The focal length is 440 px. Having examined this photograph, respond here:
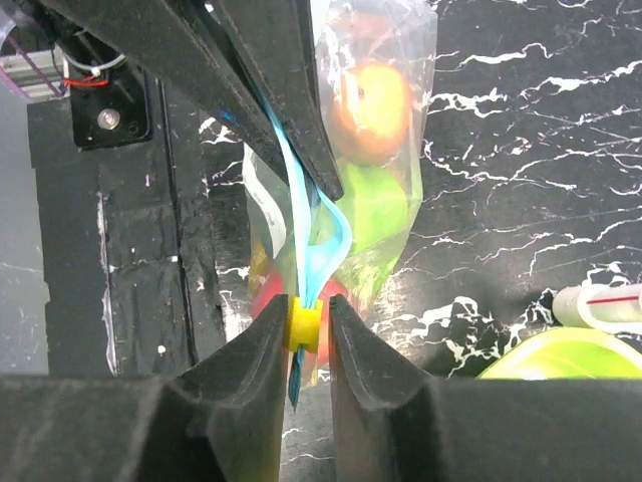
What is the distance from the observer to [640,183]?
0.393 metres

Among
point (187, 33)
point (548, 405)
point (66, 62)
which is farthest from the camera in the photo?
point (66, 62)

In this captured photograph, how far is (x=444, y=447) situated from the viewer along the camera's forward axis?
0.031m

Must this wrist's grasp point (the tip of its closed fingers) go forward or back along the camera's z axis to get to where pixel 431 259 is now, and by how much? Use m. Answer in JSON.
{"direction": "forward", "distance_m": 0.231}

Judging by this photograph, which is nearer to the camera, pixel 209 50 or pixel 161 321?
pixel 209 50

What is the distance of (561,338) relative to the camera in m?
0.289

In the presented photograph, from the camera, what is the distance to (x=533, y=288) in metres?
0.376

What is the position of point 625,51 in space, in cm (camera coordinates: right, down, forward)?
(29.0, -18.0, 41.7)

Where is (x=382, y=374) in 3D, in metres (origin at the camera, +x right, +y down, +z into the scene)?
(0.011, 0.025, 0.080)

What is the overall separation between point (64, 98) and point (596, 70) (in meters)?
0.504

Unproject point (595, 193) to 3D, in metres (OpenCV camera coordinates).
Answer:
(0.246, -0.043, 0.392)

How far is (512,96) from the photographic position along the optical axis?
0.408 m

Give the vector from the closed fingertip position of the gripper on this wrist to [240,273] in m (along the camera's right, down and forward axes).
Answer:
(-0.066, 0.008, 0.228)

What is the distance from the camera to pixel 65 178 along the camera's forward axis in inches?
15.39

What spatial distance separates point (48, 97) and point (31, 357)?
0.784 ft

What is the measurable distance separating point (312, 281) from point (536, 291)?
0.305 m

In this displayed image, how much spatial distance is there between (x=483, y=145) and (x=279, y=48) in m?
0.336

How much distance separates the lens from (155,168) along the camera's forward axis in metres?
0.396

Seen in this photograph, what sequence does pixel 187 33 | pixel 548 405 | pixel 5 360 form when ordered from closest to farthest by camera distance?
pixel 548 405, pixel 187 33, pixel 5 360

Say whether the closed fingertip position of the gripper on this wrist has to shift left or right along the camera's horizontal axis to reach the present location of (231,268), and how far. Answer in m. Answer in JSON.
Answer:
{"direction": "left", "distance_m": 0.074}

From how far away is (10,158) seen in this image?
1.293 ft

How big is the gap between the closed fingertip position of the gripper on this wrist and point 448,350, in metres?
0.254

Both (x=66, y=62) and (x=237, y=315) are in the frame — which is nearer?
(x=237, y=315)

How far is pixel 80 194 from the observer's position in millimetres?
388

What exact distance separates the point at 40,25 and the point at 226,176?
0.574 ft

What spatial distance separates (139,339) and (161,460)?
0.370 m

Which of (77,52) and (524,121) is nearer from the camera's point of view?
(77,52)
